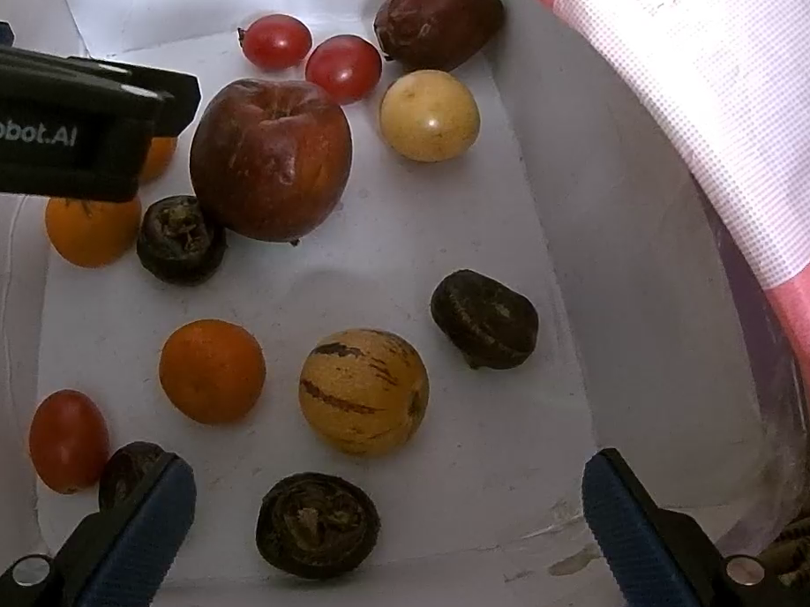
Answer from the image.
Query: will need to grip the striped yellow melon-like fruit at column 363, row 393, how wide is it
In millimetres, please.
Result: Somewhere near 43 millimetres.
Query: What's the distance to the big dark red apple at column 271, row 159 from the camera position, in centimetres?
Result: Approximately 18.6 centimetres.
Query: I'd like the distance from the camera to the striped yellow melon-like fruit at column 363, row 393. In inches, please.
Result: About 6.7 inches.
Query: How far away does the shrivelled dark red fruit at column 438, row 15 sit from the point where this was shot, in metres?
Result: Around 0.229 metres.
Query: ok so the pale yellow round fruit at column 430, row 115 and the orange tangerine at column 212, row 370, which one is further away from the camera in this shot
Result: The pale yellow round fruit.
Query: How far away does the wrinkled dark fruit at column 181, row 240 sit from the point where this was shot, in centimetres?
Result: Estimated at 20.5 centimetres.
